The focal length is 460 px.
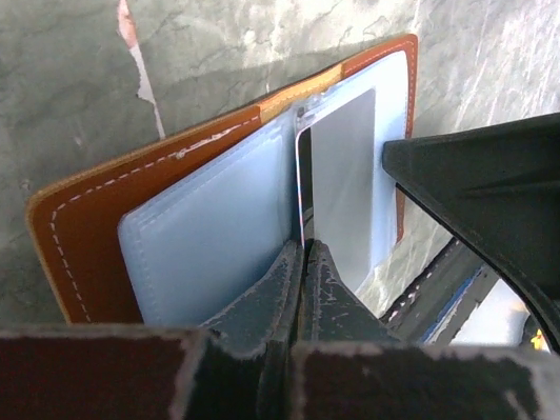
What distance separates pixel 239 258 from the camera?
0.443 ft

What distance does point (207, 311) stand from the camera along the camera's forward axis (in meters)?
0.13

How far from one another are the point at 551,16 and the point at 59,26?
340mm

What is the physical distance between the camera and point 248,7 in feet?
0.40

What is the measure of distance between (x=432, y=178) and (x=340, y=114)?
0.04m

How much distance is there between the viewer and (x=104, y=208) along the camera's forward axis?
0.350ft

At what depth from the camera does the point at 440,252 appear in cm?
30.6

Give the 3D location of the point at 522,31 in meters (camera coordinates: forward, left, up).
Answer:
(0.276, -0.158, 0.116)

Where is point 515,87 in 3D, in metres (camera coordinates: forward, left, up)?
(0.300, -0.165, 0.086)

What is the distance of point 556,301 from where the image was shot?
140 mm

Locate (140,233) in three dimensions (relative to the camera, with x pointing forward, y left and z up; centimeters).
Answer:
(10.7, 3.1, -0.5)

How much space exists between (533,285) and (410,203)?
0.324ft

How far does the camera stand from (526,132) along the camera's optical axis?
0.15 m

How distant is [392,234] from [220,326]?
0.15 meters

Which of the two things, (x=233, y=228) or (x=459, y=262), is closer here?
(x=233, y=228)

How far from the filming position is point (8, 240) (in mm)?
100

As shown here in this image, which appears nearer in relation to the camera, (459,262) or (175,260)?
(175,260)

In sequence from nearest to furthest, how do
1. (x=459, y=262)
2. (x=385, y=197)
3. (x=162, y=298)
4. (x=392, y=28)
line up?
1. (x=162, y=298)
2. (x=392, y=28)
3. (x=385, y=197)
4. (x=459, y=262)

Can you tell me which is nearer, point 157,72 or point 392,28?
point 157,72

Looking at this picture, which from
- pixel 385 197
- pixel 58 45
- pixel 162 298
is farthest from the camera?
pixel 385 197

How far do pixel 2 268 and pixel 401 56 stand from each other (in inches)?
5.92

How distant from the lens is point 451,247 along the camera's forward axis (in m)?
0.31
